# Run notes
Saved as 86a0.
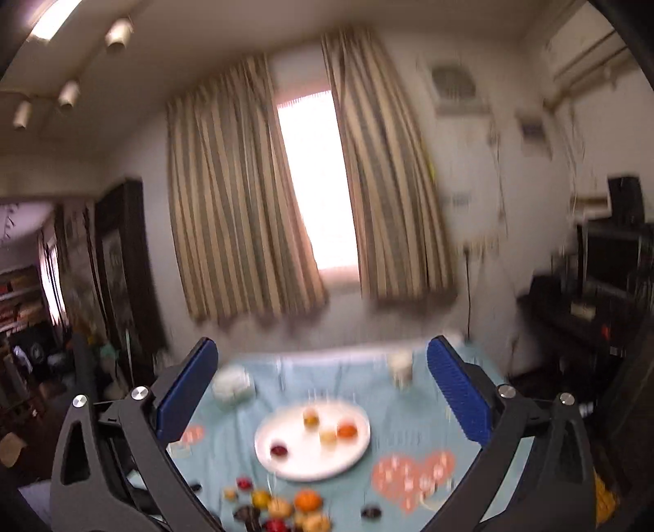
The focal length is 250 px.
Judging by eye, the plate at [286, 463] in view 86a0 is 0.391 m from the camera.
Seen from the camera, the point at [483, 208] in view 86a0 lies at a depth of 1.080 m.
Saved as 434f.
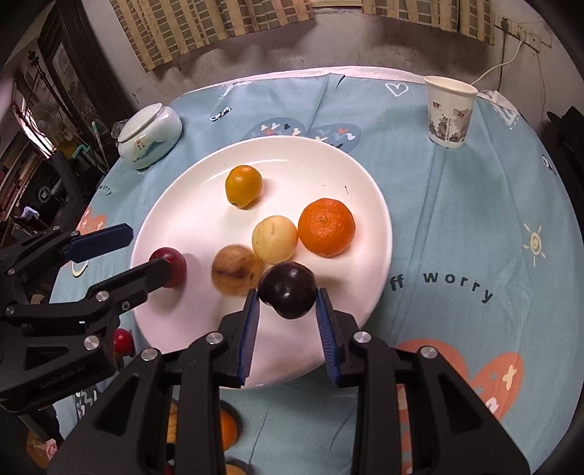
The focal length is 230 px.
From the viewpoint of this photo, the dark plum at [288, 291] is 0.106 m away.
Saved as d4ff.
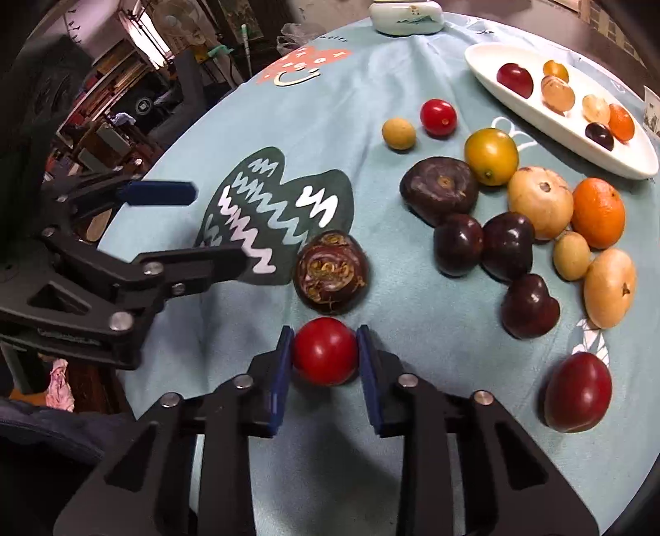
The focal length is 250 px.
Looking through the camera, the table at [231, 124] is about 0.258 m away.
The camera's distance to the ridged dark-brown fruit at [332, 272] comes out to 0.121 m.
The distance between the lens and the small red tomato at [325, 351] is 0.102 m.
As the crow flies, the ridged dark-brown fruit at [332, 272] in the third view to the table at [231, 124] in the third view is 0.256 m.
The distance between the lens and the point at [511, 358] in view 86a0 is 1.136 m.
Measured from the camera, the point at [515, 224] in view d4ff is 0.097 m away.
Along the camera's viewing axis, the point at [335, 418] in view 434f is 0.122 m out.
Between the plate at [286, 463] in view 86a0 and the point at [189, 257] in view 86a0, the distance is 1.313 m.
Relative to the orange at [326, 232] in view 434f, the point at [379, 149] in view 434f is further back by 0.071 m.
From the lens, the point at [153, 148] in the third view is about 2.178 m away.
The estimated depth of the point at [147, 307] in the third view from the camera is 0.063 m.
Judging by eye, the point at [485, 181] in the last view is 0.125 m from the camera.
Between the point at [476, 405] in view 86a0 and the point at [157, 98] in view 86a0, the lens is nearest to the point at [476, 405] in view 86a0.
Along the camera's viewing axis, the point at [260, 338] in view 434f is 0.160 m out.
